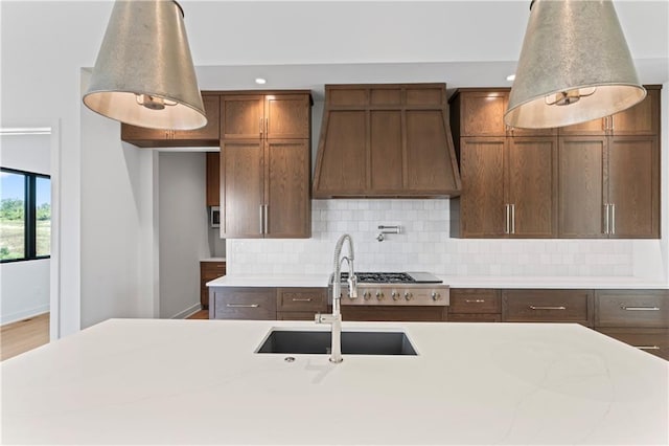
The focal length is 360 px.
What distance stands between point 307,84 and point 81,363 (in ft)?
8.53

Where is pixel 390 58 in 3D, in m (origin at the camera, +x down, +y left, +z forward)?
(-1.23, -0.42, 2.72)

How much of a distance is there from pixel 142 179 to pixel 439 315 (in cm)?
314

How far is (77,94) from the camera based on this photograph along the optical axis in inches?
112

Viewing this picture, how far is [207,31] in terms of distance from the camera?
2.73 metres

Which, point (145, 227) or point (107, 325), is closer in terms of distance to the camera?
point (107, 325)

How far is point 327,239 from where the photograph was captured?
3537 mm

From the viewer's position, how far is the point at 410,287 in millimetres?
2879

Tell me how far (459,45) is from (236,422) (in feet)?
9.24

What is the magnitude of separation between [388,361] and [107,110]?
4.10ft

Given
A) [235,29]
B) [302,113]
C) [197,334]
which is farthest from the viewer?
[302,113]

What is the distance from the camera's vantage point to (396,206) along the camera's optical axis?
352 cm

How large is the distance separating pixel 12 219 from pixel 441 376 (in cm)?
651

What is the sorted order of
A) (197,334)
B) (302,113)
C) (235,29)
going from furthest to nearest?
(302,113) → (235,29) → (197,334)

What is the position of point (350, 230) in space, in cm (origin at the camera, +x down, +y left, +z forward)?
(8, -16, 353)

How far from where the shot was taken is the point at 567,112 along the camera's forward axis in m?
1.26

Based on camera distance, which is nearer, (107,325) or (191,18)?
(107,325)

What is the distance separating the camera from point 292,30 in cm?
272

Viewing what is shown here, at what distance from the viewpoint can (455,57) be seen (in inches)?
106

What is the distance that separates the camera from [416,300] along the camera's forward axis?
2869 mm

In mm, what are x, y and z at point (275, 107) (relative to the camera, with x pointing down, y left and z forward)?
(-1023, 523, 3215)

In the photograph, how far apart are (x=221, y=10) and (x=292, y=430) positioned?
2922mm

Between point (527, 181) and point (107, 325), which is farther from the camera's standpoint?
point (527, 181)
